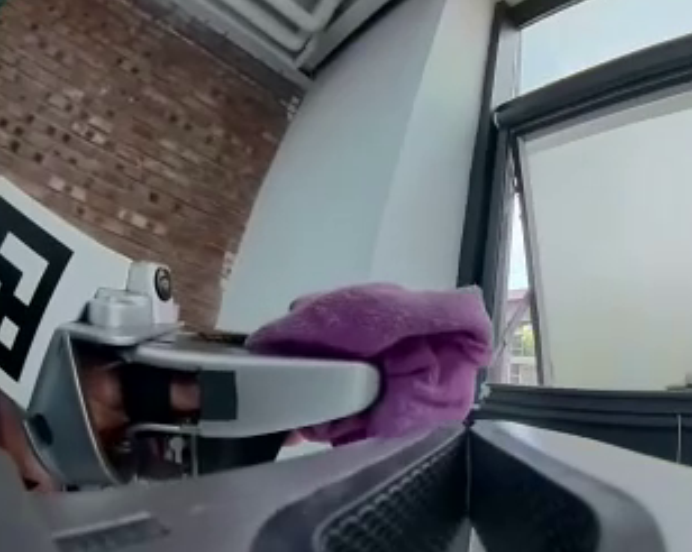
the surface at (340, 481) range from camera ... 0.072 meters
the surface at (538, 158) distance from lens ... 0.844 meters
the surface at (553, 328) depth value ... 0.775 meters
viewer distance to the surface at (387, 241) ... 0.649 meters
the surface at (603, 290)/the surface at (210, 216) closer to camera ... the surface at (603, 290)
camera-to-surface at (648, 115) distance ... 0.553 meters
